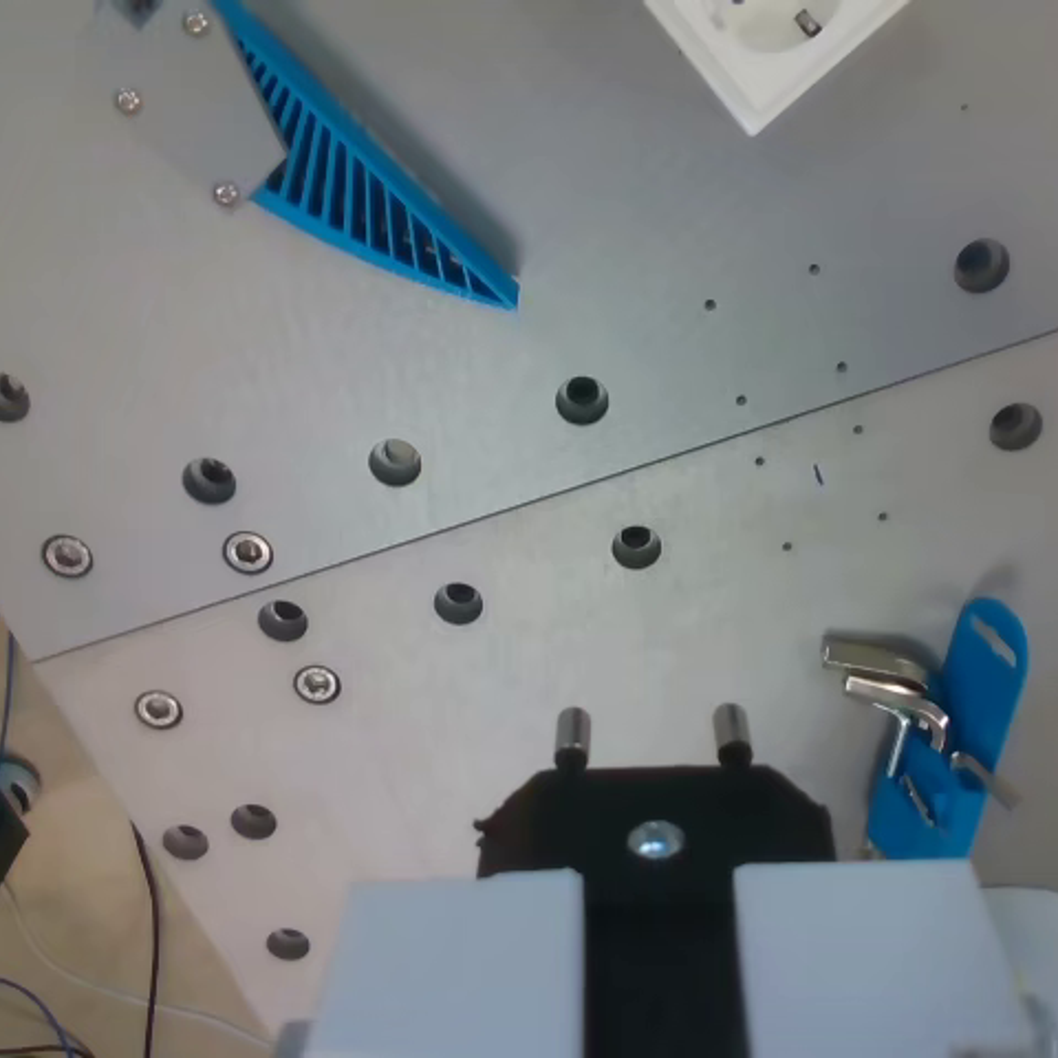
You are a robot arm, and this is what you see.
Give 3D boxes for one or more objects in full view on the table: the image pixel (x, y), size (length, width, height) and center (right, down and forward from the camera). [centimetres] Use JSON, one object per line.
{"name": "blue plastic holder", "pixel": [981, 682], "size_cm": [10.8, 2.6, 4.5], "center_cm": [15.8, 8.0, 49.1]}

